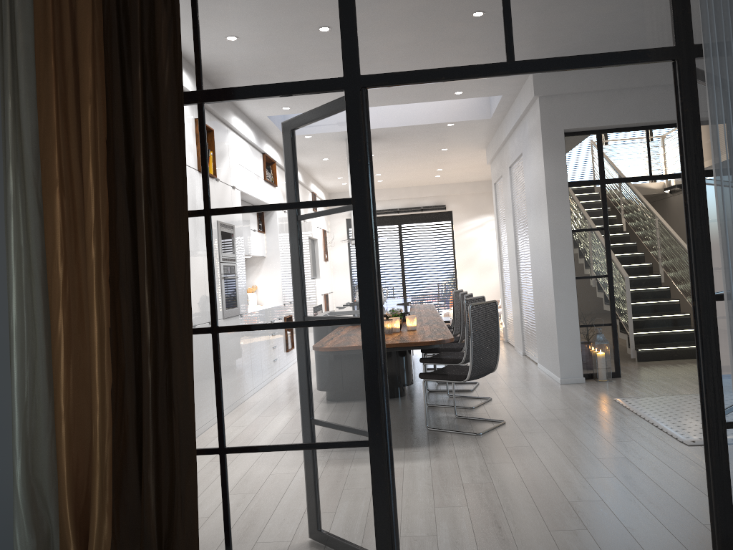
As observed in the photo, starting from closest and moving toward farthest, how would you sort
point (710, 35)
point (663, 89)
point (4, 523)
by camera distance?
point (710, 35), point (4, 523), point (663, 89)

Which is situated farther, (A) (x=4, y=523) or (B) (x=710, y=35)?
(A) (x=4, y=523)

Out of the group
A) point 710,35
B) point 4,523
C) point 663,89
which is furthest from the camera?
point 663,89

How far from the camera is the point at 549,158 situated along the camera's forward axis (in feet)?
22.3

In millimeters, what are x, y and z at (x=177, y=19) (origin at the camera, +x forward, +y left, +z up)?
(2429, 722, 913)

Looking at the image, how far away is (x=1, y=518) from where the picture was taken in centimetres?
259

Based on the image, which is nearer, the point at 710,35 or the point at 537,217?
the point at 710,35

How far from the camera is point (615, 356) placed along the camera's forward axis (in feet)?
22.5

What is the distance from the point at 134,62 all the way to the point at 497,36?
4.89 feet

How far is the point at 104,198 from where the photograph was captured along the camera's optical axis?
8.28 ft

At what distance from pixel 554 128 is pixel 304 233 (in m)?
4.82

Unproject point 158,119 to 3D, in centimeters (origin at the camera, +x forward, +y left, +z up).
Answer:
(245, 80, 53)

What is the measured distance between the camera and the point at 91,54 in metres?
2.52

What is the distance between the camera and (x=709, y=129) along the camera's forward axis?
239 centimetres

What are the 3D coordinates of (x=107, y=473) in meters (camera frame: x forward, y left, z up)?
(2.45, 1.00, -0.83)

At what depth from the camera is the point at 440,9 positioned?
2722 millimetres

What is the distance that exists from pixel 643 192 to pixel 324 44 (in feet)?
36.2

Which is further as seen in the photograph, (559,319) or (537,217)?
(537,217)

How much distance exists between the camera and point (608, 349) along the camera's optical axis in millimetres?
6687

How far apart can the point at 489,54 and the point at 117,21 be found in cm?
152

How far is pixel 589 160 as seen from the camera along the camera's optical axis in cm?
694

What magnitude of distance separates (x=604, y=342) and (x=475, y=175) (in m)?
7.97

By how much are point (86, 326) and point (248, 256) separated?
2.30ft
